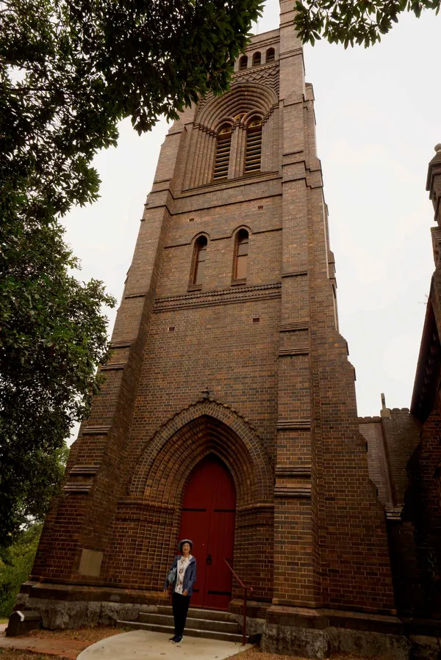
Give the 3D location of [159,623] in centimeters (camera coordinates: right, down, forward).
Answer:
(-114, 554, 817)

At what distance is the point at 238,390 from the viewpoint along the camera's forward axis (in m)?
10.5

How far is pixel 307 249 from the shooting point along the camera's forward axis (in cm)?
1173

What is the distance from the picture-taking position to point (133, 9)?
18.6 feet

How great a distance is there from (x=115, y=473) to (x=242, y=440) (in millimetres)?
3041

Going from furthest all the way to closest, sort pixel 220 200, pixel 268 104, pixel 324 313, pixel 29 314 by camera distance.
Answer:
pixel 268 104, pixel 220 200, pixel 324 313, pixel 29 314

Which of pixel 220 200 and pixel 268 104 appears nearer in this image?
pixel 220 200

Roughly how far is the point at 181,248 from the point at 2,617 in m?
24.9

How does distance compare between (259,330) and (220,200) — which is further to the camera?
(220,200)

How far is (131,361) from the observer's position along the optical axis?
11.3 metres

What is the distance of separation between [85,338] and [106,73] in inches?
172

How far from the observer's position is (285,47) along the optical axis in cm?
1819

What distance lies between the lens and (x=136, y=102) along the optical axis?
6.29 meters

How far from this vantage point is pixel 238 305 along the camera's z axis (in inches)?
469

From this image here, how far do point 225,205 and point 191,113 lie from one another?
6.47m

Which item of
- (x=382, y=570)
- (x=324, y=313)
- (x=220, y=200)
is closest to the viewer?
(x=382, y=570)

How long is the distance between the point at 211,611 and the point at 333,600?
2360 mm

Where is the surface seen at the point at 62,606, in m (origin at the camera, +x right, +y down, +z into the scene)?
(-2.90, 5.08, 7.97)

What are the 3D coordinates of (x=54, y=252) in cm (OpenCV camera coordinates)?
(-333, -156, 871)

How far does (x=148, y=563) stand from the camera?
9.26 m

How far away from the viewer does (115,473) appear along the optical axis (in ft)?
32.9

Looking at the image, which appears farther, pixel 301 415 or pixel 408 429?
pixel 408 429

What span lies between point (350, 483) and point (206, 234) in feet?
28.2
